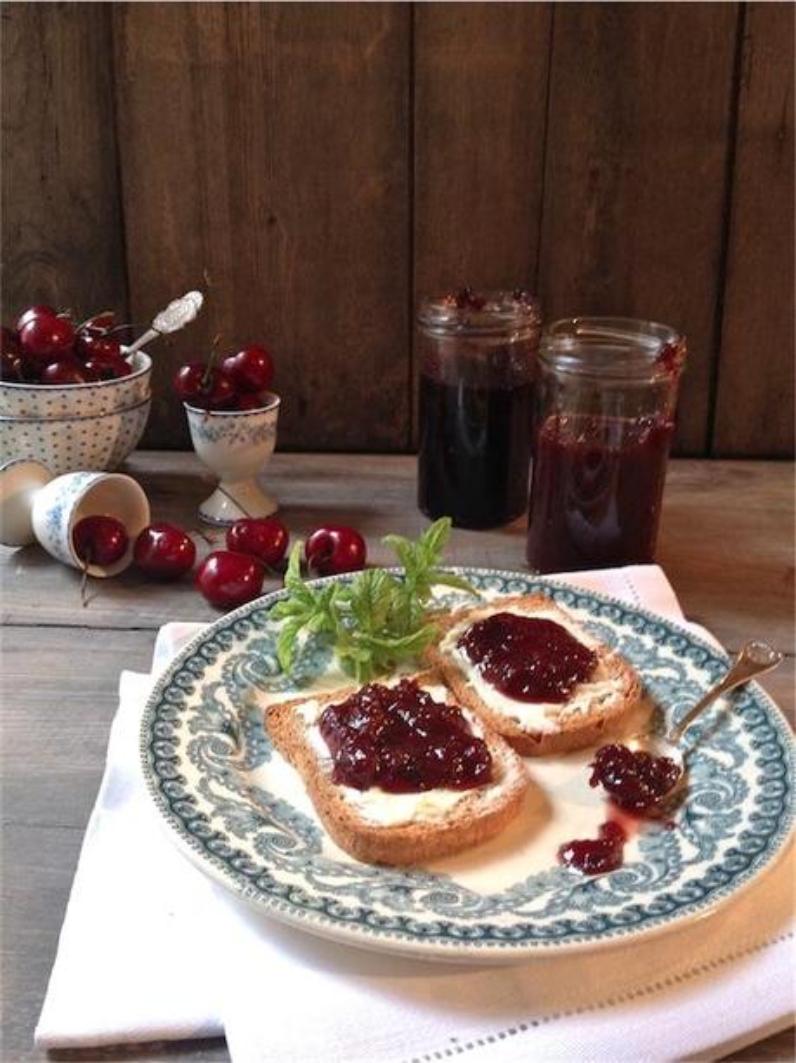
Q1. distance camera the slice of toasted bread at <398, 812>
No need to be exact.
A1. The depth is 61 centimeters.

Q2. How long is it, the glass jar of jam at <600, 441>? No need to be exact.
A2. About 12 centimeters, I think.

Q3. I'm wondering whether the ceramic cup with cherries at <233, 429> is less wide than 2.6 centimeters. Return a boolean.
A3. false

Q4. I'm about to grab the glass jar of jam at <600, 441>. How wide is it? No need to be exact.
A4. 6 centimeters

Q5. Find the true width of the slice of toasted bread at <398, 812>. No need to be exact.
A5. 9 centimeters

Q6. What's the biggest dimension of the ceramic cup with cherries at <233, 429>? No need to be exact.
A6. I'd put the ceramic cup with cherries at <233, 429> at 8 centimeters.

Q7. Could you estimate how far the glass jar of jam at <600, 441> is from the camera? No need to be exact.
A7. I'd estimate 80 centimeters.

